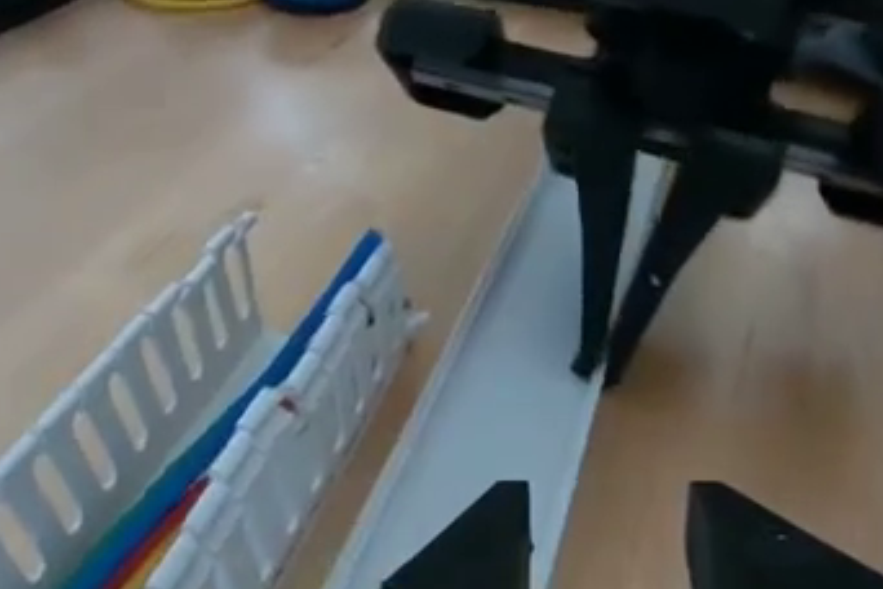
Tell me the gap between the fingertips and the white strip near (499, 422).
about 5.7 in
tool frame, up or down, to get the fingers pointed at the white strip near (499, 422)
down
